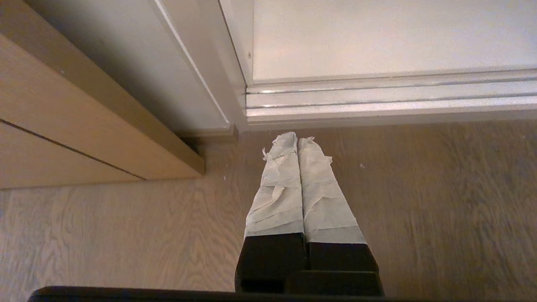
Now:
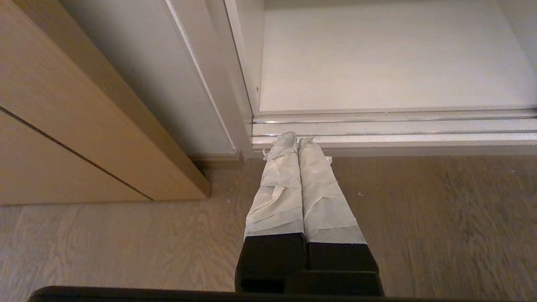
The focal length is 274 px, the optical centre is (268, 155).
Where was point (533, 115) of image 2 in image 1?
out of view
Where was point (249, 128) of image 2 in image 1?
[242, 100]
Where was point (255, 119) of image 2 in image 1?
[248, 89]
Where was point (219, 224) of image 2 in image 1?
[216, 201]
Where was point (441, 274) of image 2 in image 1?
[443, 244]
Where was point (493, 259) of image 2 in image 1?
[497, 229]
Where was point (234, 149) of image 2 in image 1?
[227, 123]
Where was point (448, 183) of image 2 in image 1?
[454, 152]
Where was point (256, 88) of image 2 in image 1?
[248, 54]
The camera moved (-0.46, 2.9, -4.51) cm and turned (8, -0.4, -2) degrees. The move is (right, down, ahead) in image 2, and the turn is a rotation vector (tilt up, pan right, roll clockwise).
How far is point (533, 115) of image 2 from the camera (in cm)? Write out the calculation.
Match in image 1: out of view, so can't triangulate
Estimated depth ≈ 71.9 cm
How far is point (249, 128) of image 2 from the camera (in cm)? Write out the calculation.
Match in image 1: (242, 100)
Lens distortion: small
Corrected for the turn = (242, 100) rotated by (-8, 0.4, 2) degrees = (246, 138)
Parallax in y = 138 - 128 = 10 px
Pixels from centre = 138 - 155 = -17 px
Depth = (focal length · move down - pixels from centre · move ahead) / parallax = (274 · 2.9 - (-17) · (-4.51)) / 10 = (794.6 - 76.67) / 10 = 717.93 / 10 = 71.8 cm
